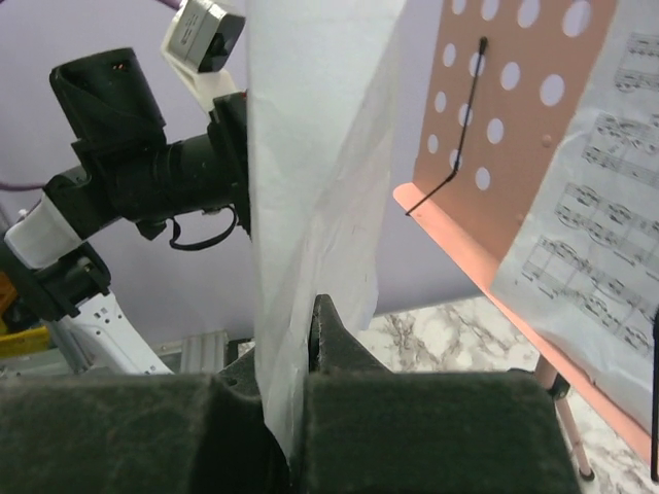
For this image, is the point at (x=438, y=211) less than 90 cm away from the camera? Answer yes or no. yes
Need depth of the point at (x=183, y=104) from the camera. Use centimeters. 63.5 cm
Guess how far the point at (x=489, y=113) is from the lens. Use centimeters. 33.4 cm
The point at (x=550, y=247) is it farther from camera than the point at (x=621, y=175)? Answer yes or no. yes
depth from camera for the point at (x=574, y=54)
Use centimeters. 25.4 cm
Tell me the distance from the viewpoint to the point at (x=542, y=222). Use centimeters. 28.2 cm
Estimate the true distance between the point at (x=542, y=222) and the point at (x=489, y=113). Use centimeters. 10.9 cm
